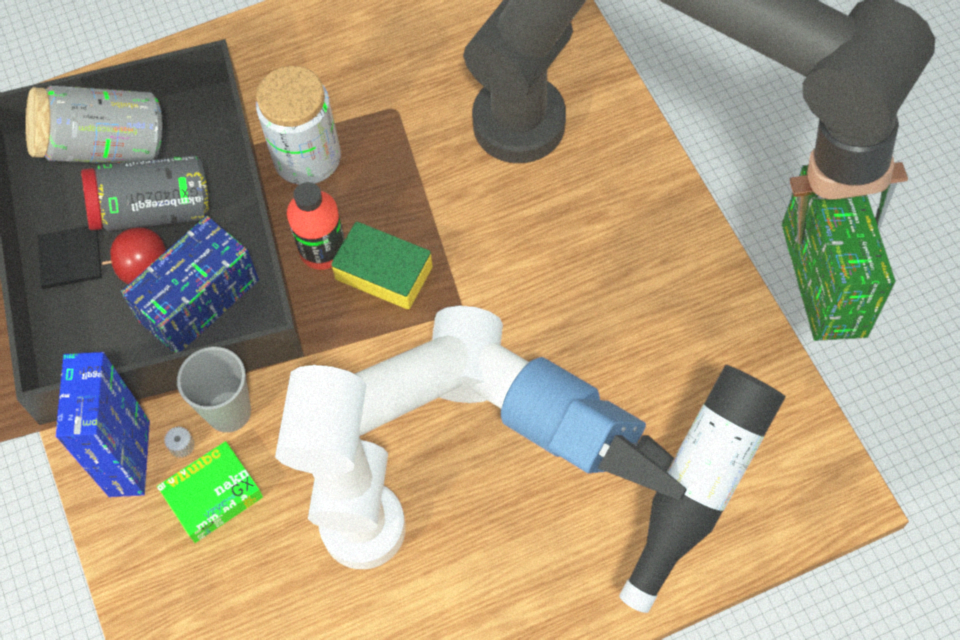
Along the viewing direction, how far away is point <555, 39>?
Options: 1.44m | 2.09m
-> 1.44m
need distance the bottle at <703, 477> to the jar at <145, 193>
Options: 0.71m | 0.35m
-> 0.71m
Depth ordering question: the jar at <145, 193> in front of the bottle at <703, 477> relative to the camera?
Options: No | Yes
-> No
In this photo, does point <119, 402> lie less than 1.1m from the point the shot was taken from?
Options: Yes | No
-> No
By what amount is point <886, 574> deeper than point <128, 531>?
Options: 0.23m | 1.15m | 0.40m | 0.68m
-> 0.68m
Are the camera and point <796, 201> separated by more than 2m?
Options: Yes | No
-> No
please estimate depth for point <699, 608>
Options: 1.39m | 2.71m
-> 1.39m
Point <874, 630> is how far from the camera?
Options: 3.56m | 2.09m
-> 2.09m
